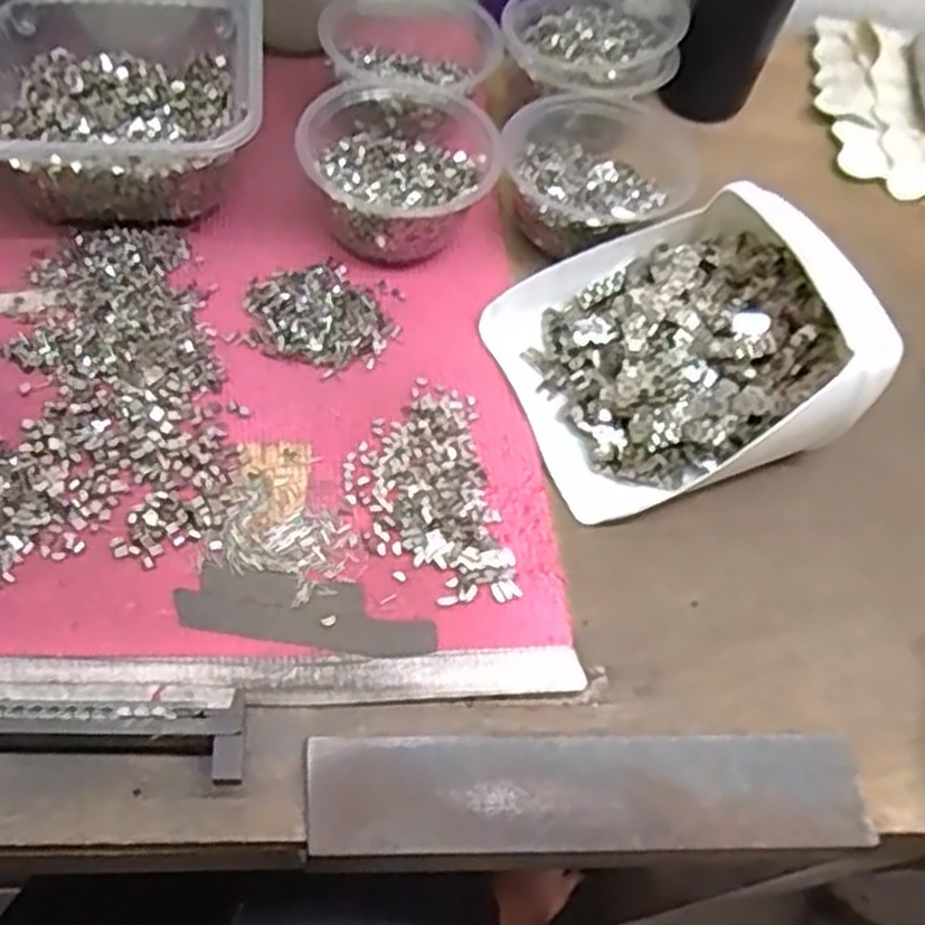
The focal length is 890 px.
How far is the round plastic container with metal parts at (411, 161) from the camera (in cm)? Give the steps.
Edge pixels: (297, 158), (501, 158)
True span ≈ 12.5 cm
Span in the image = 501 − 297 = 204 px
Distance from the camera = focal length × true span / span in the image = 890 × 12.5 / 204 = 54.5 cm
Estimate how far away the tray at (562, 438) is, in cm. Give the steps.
Edge pixels: (531, 431), (863, 277)
True span ≈ 19.9 cm
Span in the image = √((863 − 531)² + (431 − 277)²) = 366 px
Distance from the camera = focal length × true span / span in the image = 890 × 19.9 / 366 = 48.4 cm
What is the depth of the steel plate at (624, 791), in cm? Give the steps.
Edge pixels: (304, 802), (862, 798)
True span ≈ 24.6 cm
Span in the image = √((862 − 304)² + (802 − 798)²) = 558 px
Distance from the camera = focal length × true span / span in the image = 890 × 24.6 / 558 = 39.2 cm
